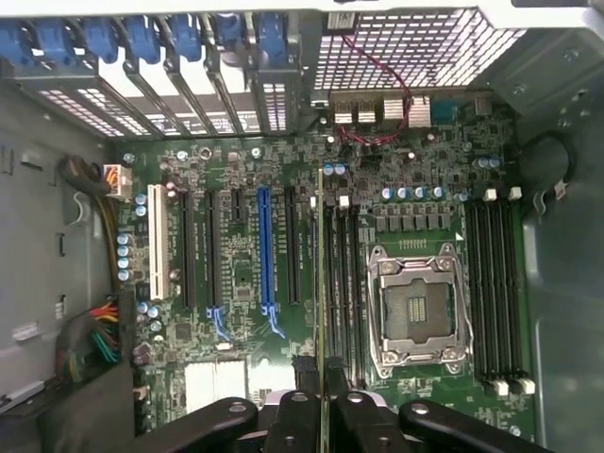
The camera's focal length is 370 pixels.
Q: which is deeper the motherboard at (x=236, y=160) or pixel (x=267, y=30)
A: the motherboard at (x=236, y=160)
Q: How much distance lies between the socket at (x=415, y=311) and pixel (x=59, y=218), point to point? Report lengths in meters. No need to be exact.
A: 0.26 meters
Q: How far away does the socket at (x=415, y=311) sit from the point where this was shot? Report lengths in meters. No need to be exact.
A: 0.29 meters
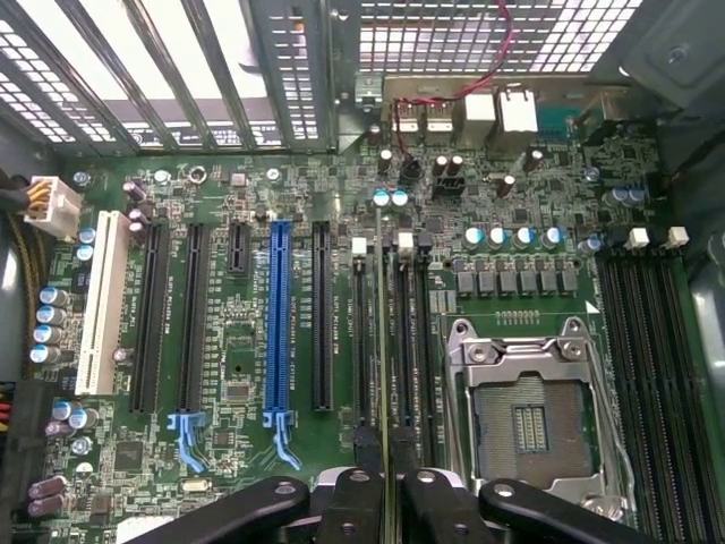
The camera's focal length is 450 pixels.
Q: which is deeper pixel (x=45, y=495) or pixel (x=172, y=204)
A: pixel (x=172, y=204)
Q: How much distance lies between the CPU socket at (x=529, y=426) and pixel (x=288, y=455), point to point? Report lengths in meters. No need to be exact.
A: 0.11 meters
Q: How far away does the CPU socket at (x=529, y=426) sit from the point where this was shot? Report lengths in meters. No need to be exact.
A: 0.20 meters
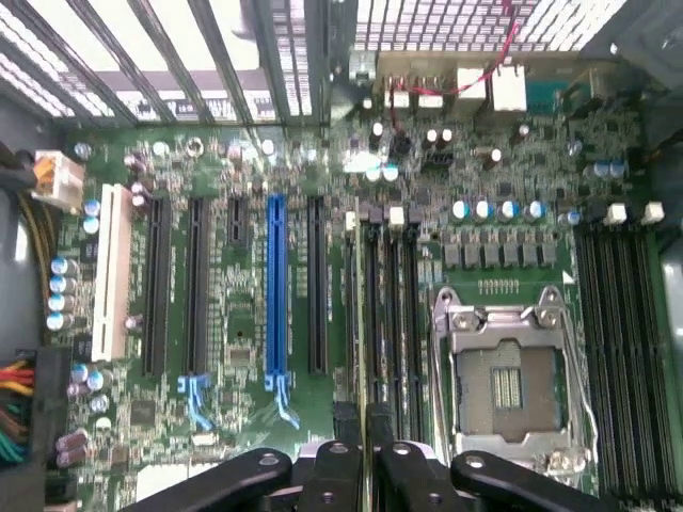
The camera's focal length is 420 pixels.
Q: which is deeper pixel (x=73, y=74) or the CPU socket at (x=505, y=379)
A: the CPU socket at (x=505, y=379)
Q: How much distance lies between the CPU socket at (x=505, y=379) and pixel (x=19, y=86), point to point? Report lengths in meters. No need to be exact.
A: 0.27 meters
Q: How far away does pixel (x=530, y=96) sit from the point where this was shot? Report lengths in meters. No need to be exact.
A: 0.23 meters
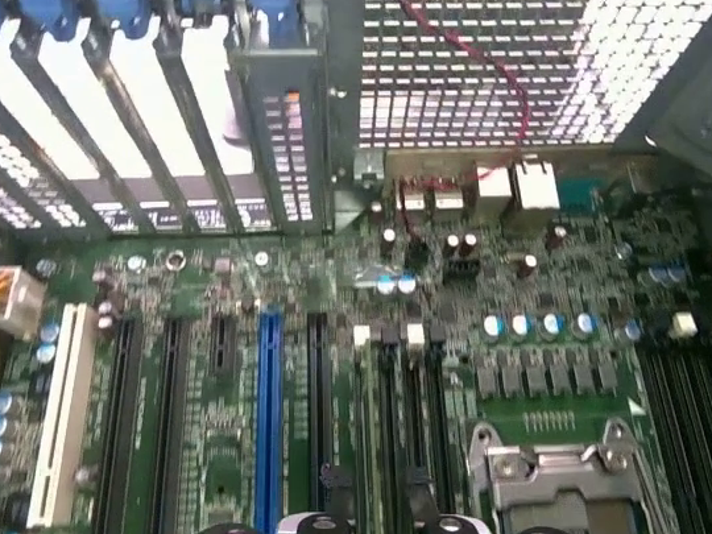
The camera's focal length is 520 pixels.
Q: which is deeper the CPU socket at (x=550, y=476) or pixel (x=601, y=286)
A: pixel (x=601, y=286)
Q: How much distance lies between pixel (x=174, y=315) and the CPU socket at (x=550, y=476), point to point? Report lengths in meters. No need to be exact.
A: 0.17 meters
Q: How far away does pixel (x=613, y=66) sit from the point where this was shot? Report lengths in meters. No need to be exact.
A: 0.19 meters
